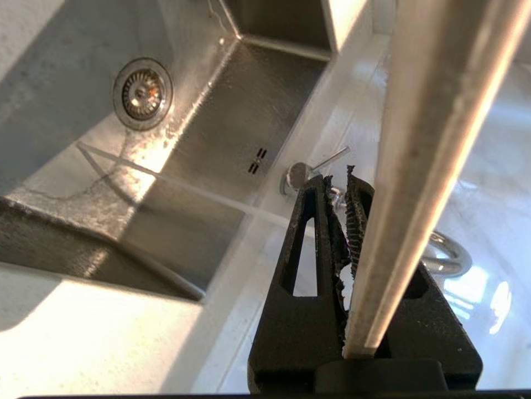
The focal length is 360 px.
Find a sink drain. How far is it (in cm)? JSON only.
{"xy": [142, 95], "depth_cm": 57.8}
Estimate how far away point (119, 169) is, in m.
0.594
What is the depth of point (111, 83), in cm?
52.5
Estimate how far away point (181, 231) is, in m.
0.622
